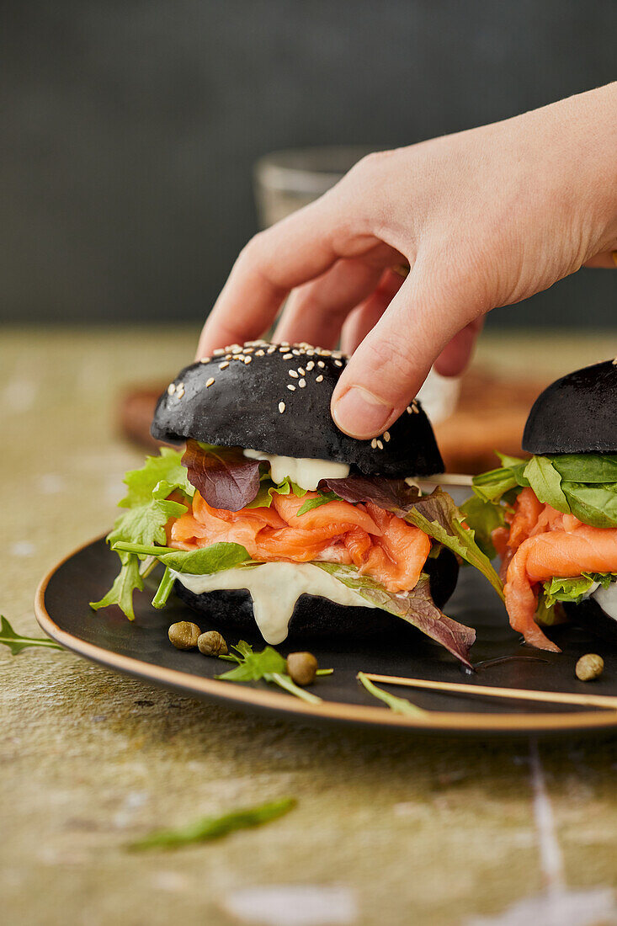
(1) Give me the range from the camera to the black burger bun @ <287, 410>.
Solution: 0.458 m.
(2) Length of the black burger bun @ <287, 410>?
Solution: 0.090 m.
(3) The salmon burger @ <290, 508>: how wide?
Solution: 0.121 m.
(4) The length of the smoked salmon slice @ <312, 536> is what?
Solution: 0.083 m.
(5) How far off is the white sauce @ <275, 591> from whoever took this picture?
Solution: 0.457 m.
(6) I'd like the distance from the camera to the salmon burger @ <290, 508>.
Solution: 0.469 m.
